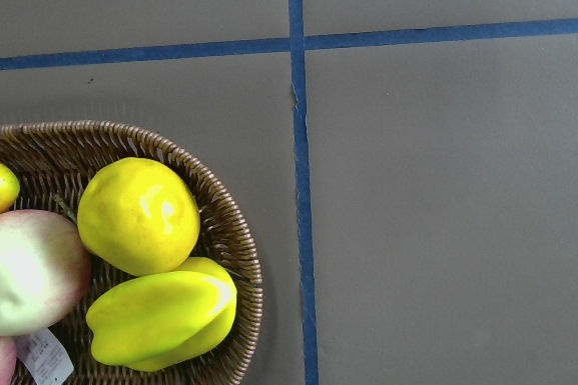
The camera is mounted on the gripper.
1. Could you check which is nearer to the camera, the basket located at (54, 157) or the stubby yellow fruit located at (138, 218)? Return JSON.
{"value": "stubby yellow fruit"}
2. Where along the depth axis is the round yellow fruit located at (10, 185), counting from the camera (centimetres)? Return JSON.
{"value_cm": 31.8}
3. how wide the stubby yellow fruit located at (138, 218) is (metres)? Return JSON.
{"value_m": 0.074}
